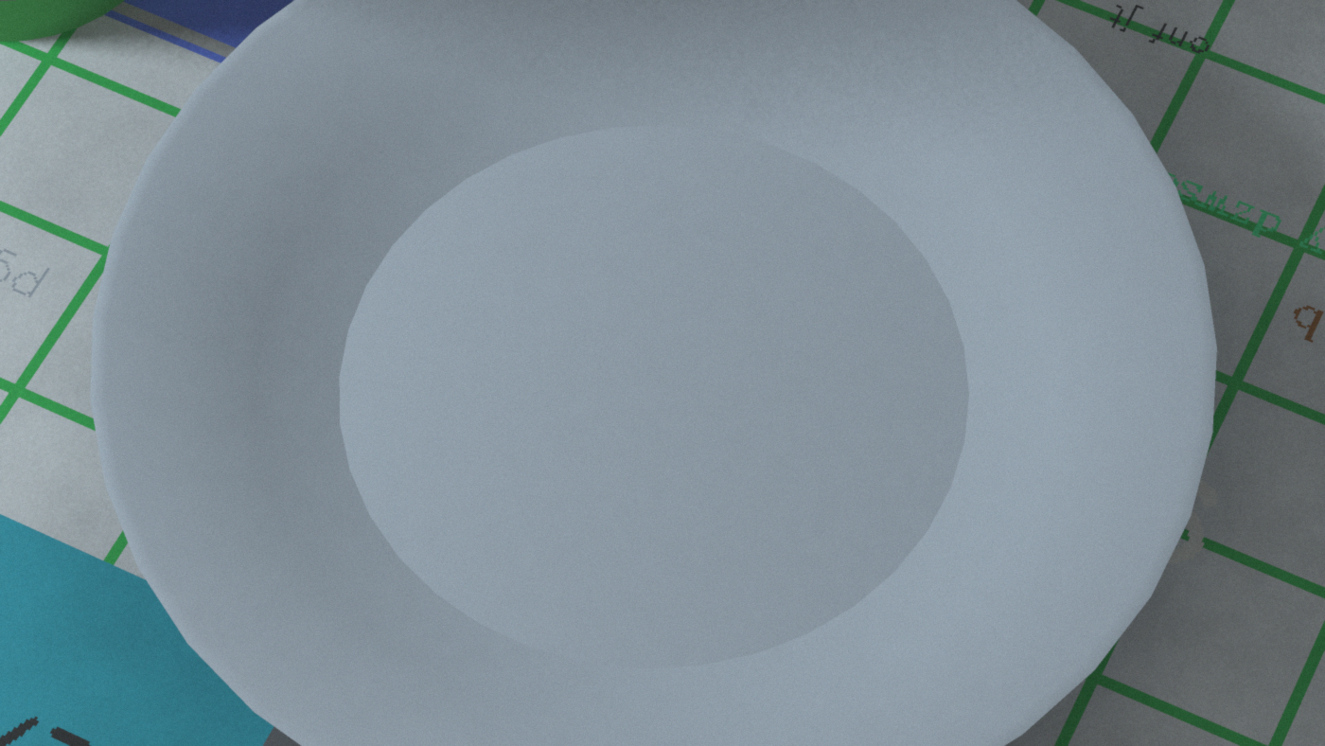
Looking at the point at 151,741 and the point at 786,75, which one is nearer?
the point at 151,741

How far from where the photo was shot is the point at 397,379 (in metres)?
0.766

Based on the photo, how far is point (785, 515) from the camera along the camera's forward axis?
2.458ft

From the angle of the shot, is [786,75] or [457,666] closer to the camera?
[457,666]

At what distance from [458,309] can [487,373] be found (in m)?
0.017

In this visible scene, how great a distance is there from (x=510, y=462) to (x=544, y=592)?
3.1 centimetres

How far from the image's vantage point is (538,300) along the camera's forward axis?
776mm

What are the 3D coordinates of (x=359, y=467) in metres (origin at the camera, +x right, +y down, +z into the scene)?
(-0.062, 0.019, 0.755)

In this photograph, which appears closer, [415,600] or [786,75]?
[415,600]

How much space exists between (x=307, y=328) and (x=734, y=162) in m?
0.100

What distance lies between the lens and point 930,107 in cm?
79.0

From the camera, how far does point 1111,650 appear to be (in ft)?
2.421

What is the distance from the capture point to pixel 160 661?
2.419 feet

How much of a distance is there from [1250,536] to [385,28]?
213mm

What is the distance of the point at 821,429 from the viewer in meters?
0.760

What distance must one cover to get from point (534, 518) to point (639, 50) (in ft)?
0.375

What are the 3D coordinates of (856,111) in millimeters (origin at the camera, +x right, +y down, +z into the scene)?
(42, -56, 794)

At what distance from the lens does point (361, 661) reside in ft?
2.369

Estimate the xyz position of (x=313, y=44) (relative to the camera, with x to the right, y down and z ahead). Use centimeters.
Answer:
(-7.4, -7.0, 78.8)

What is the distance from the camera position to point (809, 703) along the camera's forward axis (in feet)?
2.366

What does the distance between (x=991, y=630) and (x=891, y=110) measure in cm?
12.8
